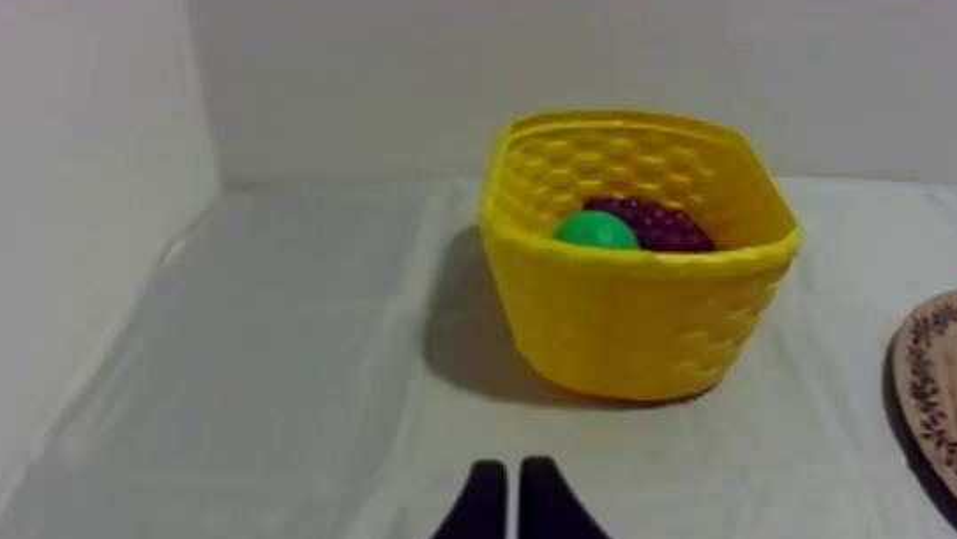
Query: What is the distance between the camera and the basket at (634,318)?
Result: 363 mm
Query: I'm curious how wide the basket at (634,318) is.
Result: 167 mm
